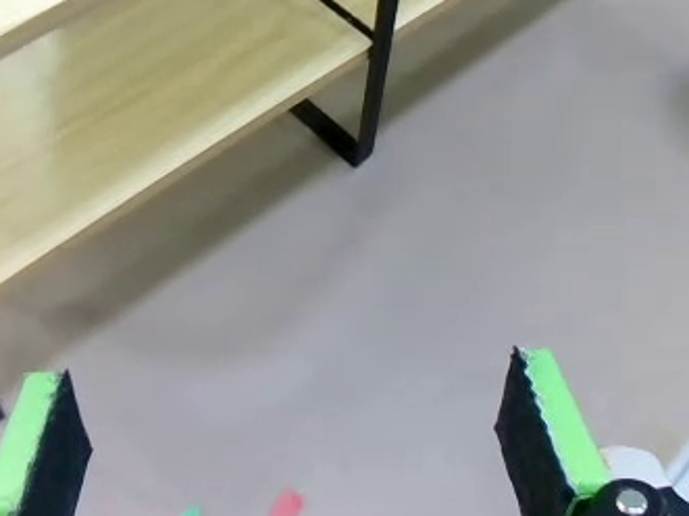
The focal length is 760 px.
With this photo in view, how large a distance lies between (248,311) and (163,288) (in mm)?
77

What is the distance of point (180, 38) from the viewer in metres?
0.56

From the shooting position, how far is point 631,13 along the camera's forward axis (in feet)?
2.85

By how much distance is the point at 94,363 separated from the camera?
597 mm

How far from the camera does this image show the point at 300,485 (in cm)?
56.5

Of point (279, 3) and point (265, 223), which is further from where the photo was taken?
point (265, 223)

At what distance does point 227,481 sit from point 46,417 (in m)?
0.47

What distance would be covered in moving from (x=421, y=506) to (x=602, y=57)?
1.801 ft

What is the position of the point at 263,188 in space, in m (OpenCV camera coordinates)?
(-0.075, -0.064, 0.695)

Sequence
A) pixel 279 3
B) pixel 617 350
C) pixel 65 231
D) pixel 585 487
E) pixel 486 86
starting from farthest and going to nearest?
1. pixel 486 86
2. pixel 617 350
3. pixel 279 3
4. pixel 65 231
5. pixel 585 487

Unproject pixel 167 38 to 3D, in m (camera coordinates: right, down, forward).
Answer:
(-0.138, -0.172, 0.563)

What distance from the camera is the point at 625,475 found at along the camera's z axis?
0.11 metres

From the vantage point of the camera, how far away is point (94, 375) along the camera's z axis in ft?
1.94

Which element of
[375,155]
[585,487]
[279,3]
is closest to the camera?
[585,487]

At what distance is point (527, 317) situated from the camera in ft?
2.14

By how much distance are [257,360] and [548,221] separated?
30.5 centimetres

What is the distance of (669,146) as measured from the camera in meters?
0.76

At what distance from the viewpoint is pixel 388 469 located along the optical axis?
579mm

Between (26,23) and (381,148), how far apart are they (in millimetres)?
444

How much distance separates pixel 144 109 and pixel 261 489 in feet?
0.99

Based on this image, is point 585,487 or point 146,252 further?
point 146,252

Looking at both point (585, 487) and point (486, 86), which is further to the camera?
point (486, 86)

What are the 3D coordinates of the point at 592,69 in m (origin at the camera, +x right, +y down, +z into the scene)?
(0.284, -0.209, 0.809)
